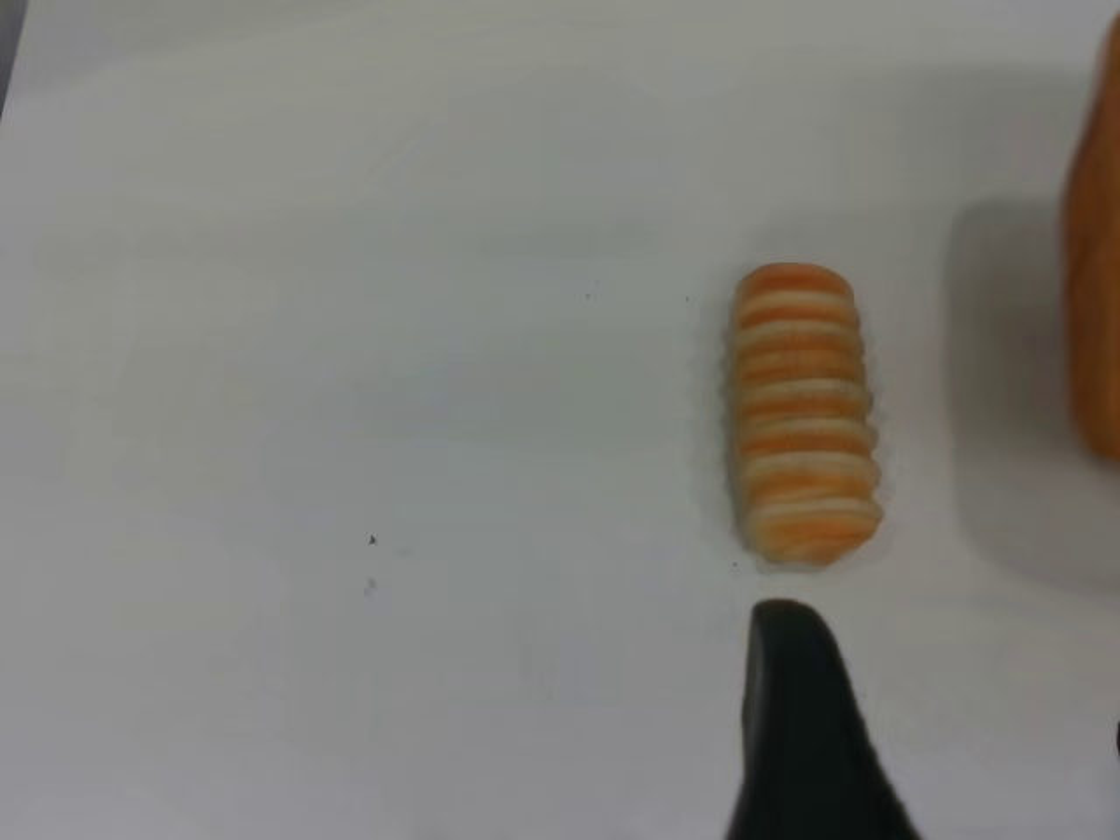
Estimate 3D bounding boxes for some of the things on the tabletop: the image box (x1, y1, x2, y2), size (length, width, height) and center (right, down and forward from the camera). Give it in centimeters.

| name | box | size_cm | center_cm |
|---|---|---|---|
| orange striped bread roll | [730, 264, 882, 565] | [14.1, 5.9, 4.0] | [10.9, -0.2, 49.4] |

